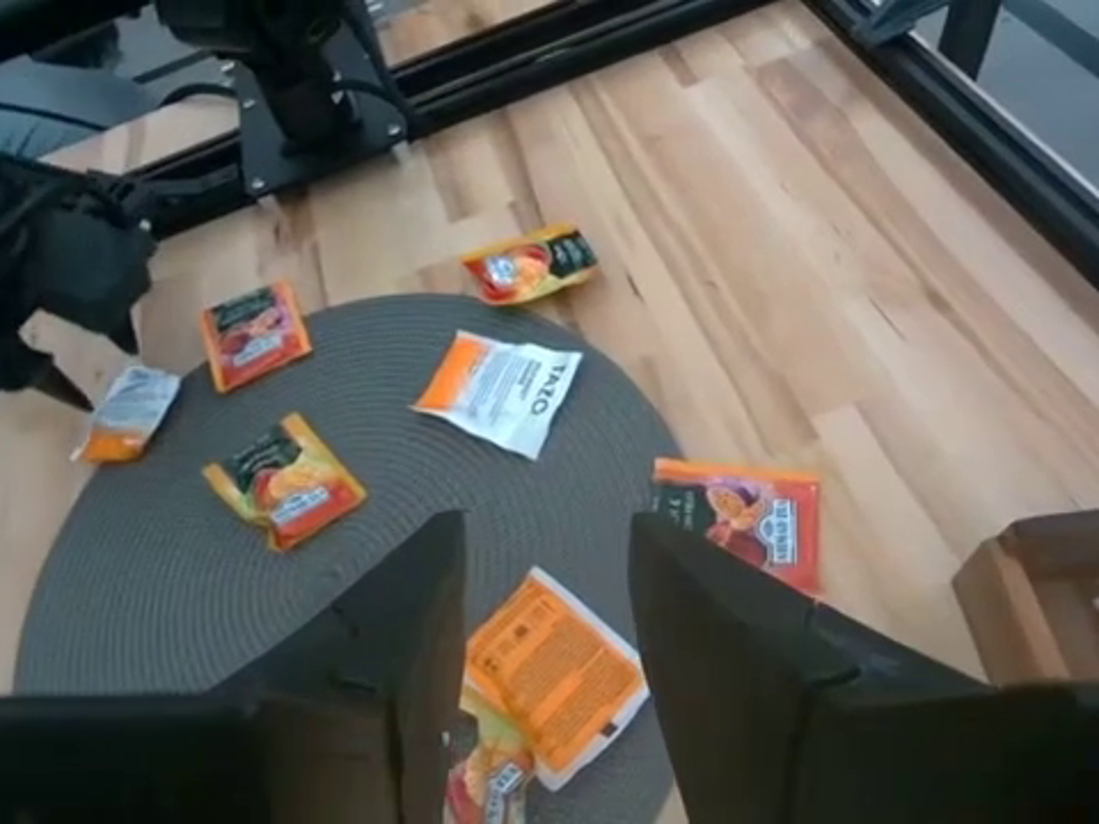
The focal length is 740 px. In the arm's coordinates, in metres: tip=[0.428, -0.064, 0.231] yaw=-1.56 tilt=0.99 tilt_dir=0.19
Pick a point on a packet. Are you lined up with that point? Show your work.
Packet: at (285, 481)
Spot straight below the gripper: (661, 783)
Gap right in the picture ≈ -0.184 m
Gap up in the picture ≈ 0.156 m
Picture right, in the arm's axes = (cos(yaw), sin(yaw)) = (cos(-1.56), sin(-1.56)) = (0.011, -1.000)
Picture up, in the arm's axes = (-sin(yaw), cos(yaw)) = (1.000, 0.011)
Move = gap right × picture right + gap up × picture up = -0.184 × (0.011, -1.000) + 0.156 × (1.000, 0.011) = (0.154, 0.186) m
Target = tip + move = (0.428, -0.064) + (0.154, 0.186) = (0.582, 0.122) m
Distance to move = √(0.154² + 0.186²) = 0.241 m
Lined up (within 0.02 m)? 0.241 ≥ 0.02, so no
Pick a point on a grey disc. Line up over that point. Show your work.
Grey disc: at (165, 598)
Spot straight below the gripper: (661, 783)
Gap right in the picture ≈ -0.250 m
Gap up in the picture ≈ 0.098 m
Picture right, in the arm's axes = (cos(yaw), sin(yaw)) = (cos(-1.56), sin(-1.56)) = (0.011, -1.000)
Picture up, in the arm's axes = (-sin(yaw), cos(yaw)) = (1.000, 0.011)
Move = gap right × picture right + gap up × picture up = -0.250 × (0.011, -1.000) + 0.098 × (1.000, 0.011) = (0.095, 0.251) m
Target = tip + move = (0.428, -0.064) + (0.095, 0.251) = (0.523, 0.187) m
Distance to move = √(0.095² + 0.251²) = 0.268 m
Lined up to begin with (within 0.02 m)? 0.268 ≥ 0.02, so no
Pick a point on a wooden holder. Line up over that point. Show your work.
Wooden holder: at (1063, 559)
Spot straight below the gripper: (661, 783)
Gap right in the picture ≈ 0.157 m
Gap up in the picture ≈ 0.064 m
Picture right, in the arm's axes = (cos(yaw), sin(yaw)) = (cos(-1.56), sin(-1.56)) = (0.011, -1.000)
Picture up, in the arm's axes = (-sin(yaw), cos(yaw)) = (1.000, 0.011)
Move = gap right × picture right + gap up × picture up = 0.157 × (0.011, -1.000) + 0.064 × (1.000, 0.011) = (0.066, -0.156) m
Target = tip + move = (0.428, -0.064) + (0.066, -0.156) = (0.494, -0.220) m
Distance to move = √(0.066² + (-0.156)²) = 0.169 m
Lined up to begin with (within 0.02 m)? 0.169 ≥ 0.02, so no
